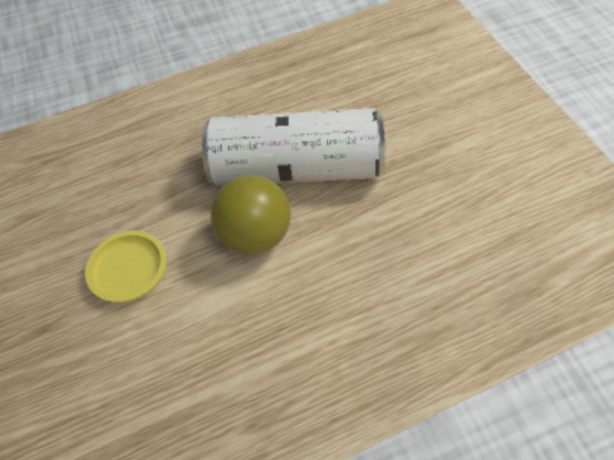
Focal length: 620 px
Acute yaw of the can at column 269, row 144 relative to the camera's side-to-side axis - 1°
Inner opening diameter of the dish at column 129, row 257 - 50 millimeters
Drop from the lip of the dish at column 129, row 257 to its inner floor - 7 millimeters
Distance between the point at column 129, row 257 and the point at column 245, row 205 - 107 millimeters
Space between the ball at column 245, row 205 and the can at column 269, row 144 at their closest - 6 millimeters
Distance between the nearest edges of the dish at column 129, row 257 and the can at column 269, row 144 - 57 millimeters
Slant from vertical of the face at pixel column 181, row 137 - 90°
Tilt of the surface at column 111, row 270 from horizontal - 0°
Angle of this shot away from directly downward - 33°
